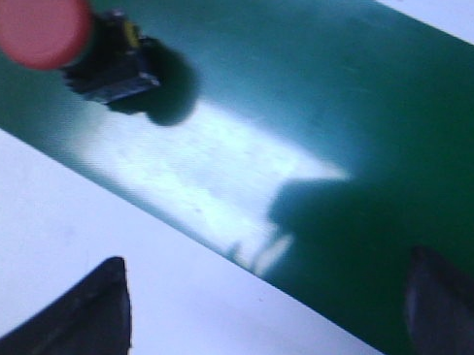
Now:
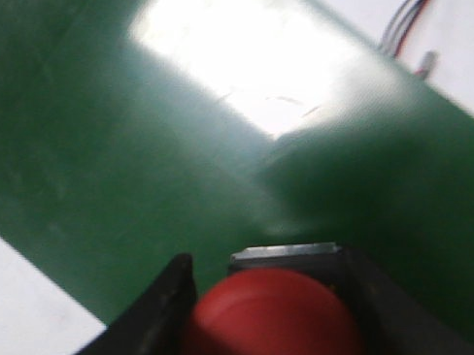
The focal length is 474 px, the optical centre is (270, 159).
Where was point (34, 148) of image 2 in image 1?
hidden
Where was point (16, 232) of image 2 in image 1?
[21, 128]
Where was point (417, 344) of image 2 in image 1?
on the gripper
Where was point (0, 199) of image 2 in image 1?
[7, 105]
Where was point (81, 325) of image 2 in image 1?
[82, 238]
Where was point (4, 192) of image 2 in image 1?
[9, 99]
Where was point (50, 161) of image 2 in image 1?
hidden
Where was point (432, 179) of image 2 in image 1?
[327, 34]
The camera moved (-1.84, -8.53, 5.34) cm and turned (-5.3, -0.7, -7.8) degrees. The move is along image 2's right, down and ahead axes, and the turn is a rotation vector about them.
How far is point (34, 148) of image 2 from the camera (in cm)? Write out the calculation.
Match in image 1: hidden, so can't triangulate
Depth by eye ≈ 19.0 cm
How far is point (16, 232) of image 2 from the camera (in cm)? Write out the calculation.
Match in image 1: (21, 128)
Lens distortion: small
With the camera's turn undone = (21, 128) rotated by (5.3, 0.7, 7.8) degrees = (35, 50)
Parallax in y = 50 - 232 = -182 px
Pixels from centre = 50 - 159 = -109 px
Depth = (focal length × move down - pixels from centre × move ahead) / parallax = (474 × (-8.53) - (-109) × 5.34) / (-182) = (-4043.22 - (-582.06)) / (-182) = -3461.16 / (-182) = 19.0 cm
